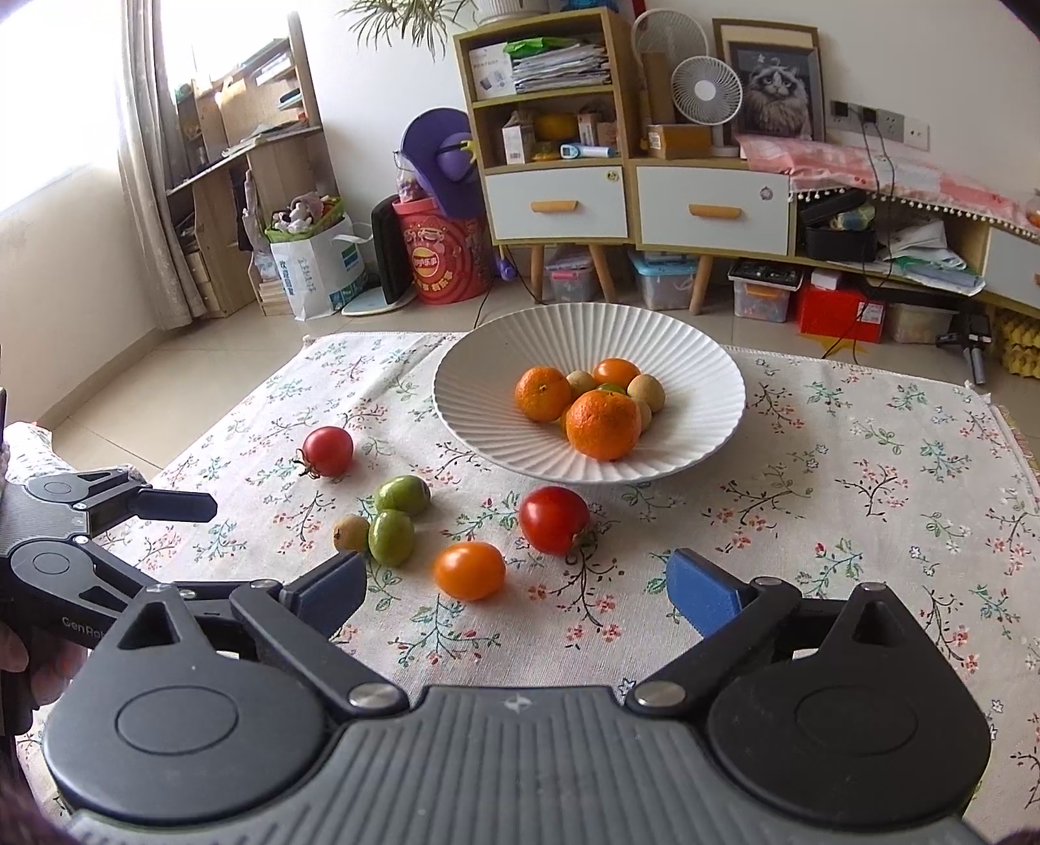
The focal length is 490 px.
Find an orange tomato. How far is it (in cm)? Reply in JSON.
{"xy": [468, 571], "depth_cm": 22.6}
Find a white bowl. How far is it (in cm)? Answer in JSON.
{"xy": [701, 364], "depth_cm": 32.8}
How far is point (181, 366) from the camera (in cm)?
158.4
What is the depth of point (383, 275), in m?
1.361
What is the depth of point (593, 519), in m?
0.270
